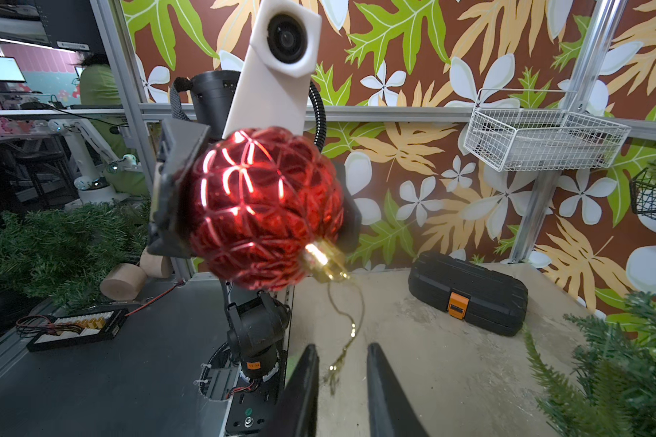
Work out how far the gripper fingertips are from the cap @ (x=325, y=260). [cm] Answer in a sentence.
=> Measured at the fingertips, my distance to the cap @ (x=325, y=260) is 4.3 centimetres.
